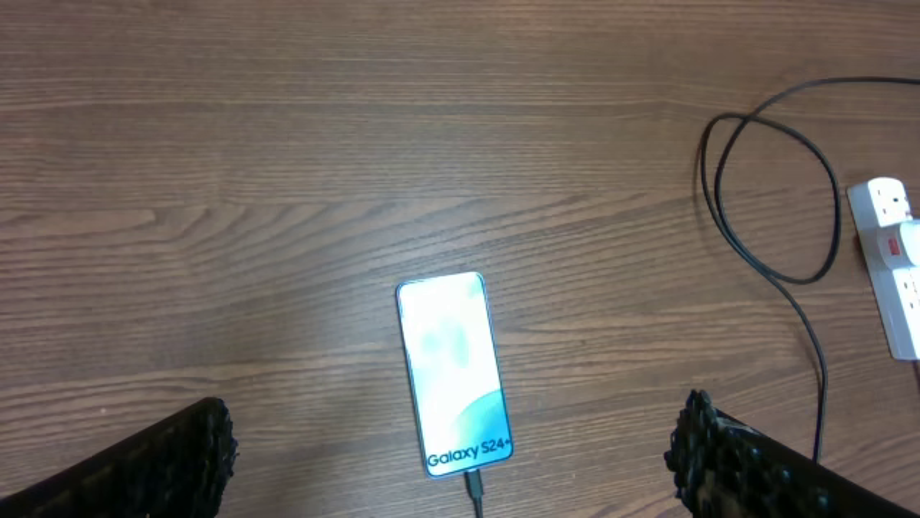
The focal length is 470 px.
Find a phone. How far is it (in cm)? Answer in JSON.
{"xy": [449, 340], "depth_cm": 38.9}
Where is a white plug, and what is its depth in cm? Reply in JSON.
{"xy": [886, 225], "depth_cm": 52.5}
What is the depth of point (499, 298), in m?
0.416
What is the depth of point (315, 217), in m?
0.387
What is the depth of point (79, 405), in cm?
32.3
